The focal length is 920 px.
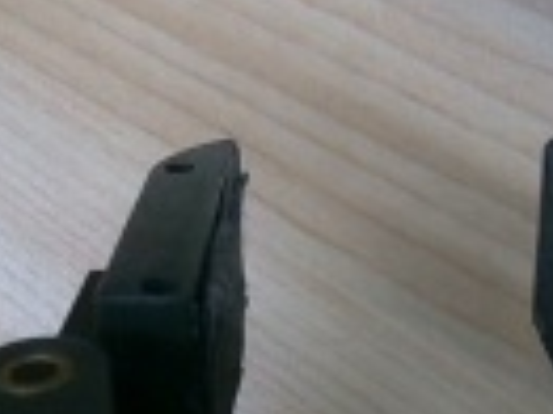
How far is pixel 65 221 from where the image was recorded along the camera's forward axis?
5.71 inches

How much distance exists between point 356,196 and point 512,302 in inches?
1.10

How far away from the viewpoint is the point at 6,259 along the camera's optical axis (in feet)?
0.48

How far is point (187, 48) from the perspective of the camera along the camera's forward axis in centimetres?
14.2

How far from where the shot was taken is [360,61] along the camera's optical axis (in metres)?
0.14

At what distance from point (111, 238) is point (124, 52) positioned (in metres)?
0.03

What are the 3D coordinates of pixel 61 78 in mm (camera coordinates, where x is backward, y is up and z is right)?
(-145, 20, -34)

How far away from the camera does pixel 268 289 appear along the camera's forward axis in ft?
0.46

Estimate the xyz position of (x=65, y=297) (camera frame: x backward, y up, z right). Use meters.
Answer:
(-0.145, -0.014, -0.033)

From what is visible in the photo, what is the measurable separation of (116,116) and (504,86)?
60mm

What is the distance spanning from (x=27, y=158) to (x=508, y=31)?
0.08 meters

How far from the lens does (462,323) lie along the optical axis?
0.14 metres

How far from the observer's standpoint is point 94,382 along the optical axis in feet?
0.22

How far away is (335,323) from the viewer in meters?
0.14

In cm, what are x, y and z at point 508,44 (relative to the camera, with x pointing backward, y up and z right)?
(-13.6, 2.5, 3.5)

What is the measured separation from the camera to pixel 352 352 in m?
0.14

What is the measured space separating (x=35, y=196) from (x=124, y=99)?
0.068 ft

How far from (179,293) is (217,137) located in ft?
0.24
